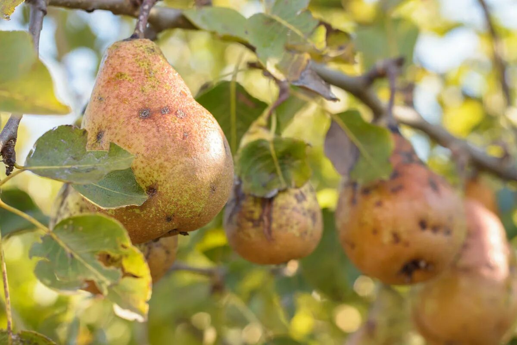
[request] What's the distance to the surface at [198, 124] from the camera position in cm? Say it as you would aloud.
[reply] Forty-two centimetres
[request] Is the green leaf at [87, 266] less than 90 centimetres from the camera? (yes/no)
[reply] Yes
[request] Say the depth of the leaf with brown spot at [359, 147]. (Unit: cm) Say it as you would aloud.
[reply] Fifty-six centimetres
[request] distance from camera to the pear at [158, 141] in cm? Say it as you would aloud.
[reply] Forty centimetres
